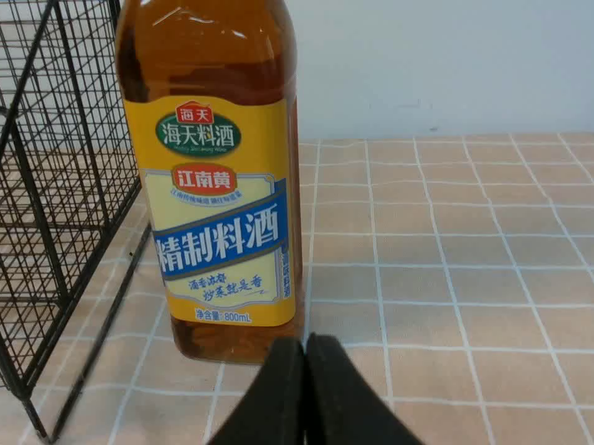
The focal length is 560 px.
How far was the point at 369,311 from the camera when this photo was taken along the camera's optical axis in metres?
0.472

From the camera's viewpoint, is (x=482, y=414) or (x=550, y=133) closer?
(x=482, y=414)

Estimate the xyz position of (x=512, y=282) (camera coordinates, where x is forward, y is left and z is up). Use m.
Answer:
(0.502, -0.191, -0.053)

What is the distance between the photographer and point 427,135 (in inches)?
30.38

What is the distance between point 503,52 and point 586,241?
271 millimetres

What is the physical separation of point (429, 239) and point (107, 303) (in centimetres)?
31.3

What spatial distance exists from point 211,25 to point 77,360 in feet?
0.974

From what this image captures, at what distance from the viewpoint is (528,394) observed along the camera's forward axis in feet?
1.288

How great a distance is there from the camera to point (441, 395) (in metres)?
0.392

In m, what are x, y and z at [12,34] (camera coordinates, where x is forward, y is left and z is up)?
(0.591, 0.299, 0.198)

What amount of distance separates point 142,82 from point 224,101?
4.0cm

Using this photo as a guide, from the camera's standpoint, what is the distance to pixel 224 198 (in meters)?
0.301

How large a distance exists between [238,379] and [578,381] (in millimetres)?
242

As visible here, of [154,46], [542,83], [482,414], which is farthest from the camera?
[542,83]

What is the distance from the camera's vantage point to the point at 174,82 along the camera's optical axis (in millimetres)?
265

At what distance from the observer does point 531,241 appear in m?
0.554

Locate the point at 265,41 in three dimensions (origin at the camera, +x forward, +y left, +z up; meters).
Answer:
(0.254, 0.014, 0.082)

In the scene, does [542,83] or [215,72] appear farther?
[542,83]

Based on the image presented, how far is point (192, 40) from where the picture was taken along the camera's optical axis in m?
0.253

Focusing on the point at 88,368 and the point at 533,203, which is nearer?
the point at 88,368

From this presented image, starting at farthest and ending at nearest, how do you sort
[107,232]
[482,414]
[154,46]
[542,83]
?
[542,83], [107,232], [482,414], [154,46]

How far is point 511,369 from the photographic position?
41.2 centimetres

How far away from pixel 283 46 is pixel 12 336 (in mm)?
361
